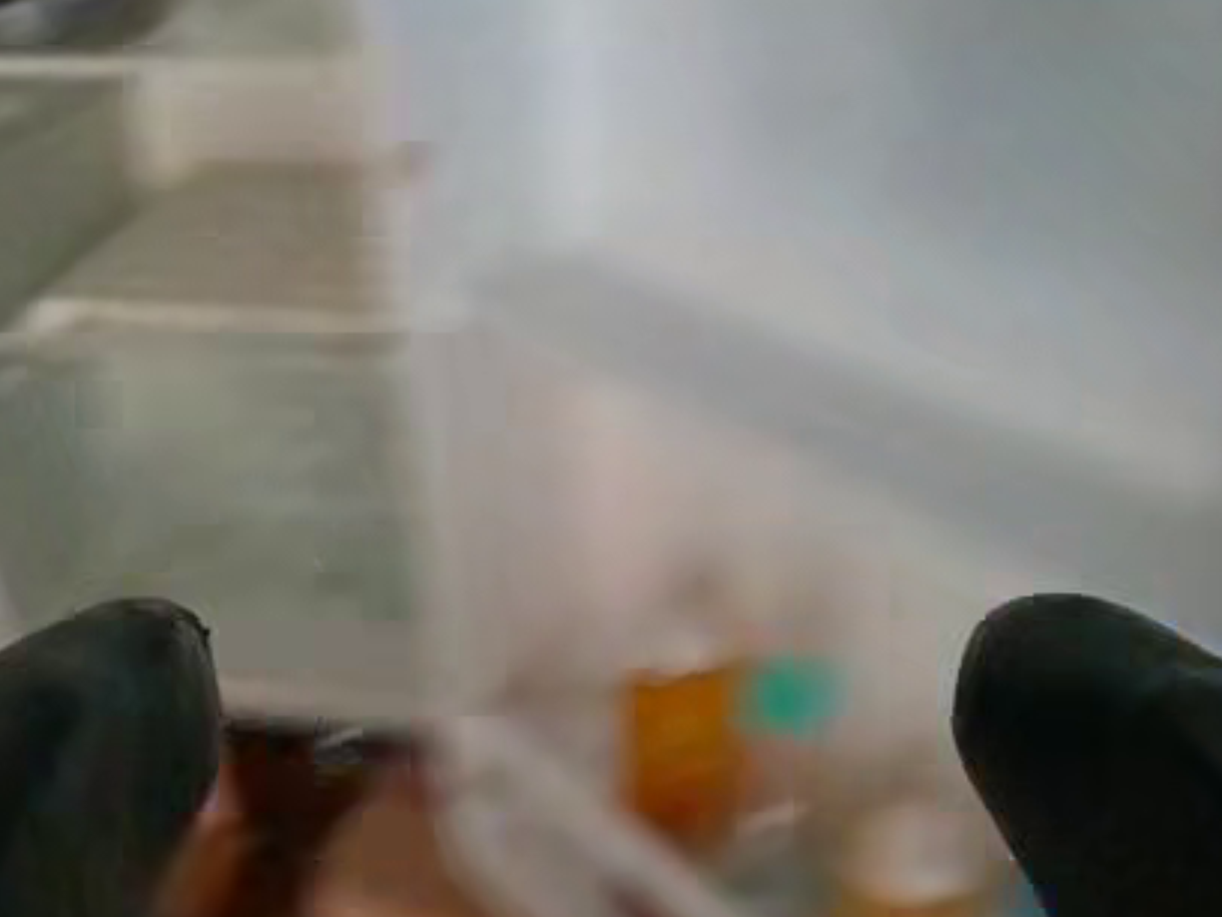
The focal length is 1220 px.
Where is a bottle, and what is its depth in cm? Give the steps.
Position in the image: (681, 690)
Edges: (682, 591), (682, 846)
Apparent size = 846 − 591 = 255 px
Actual size ≈ 11.2 cm
Distance = focal length × actual size / apparent size = 1220 × 11.2 / 255 = 53.6 cm
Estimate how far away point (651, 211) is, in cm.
45.5
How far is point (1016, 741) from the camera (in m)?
0.094
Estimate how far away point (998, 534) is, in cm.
33.0
